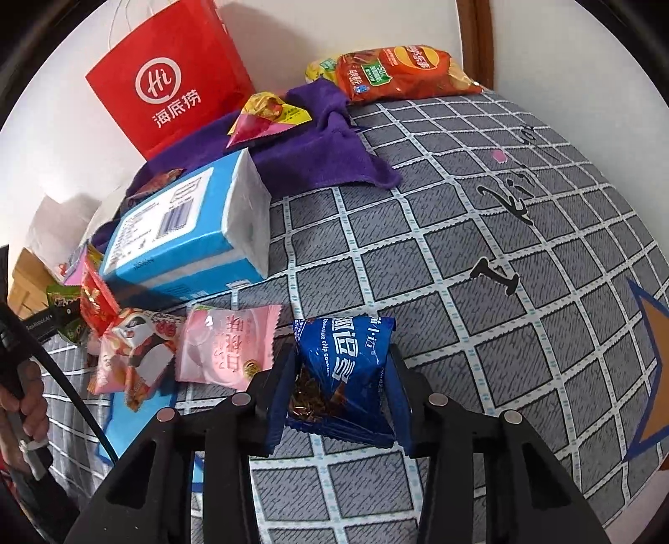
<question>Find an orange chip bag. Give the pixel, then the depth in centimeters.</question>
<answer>x=402, y=70, 25.1 centimeters</answer>
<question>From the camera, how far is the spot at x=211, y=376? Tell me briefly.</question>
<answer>Maybe 13.6 centimeters.</answer>
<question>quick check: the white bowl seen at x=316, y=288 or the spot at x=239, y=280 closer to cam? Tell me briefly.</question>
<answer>I can't answer that: there isn't a white bowl in the photo.</answer>
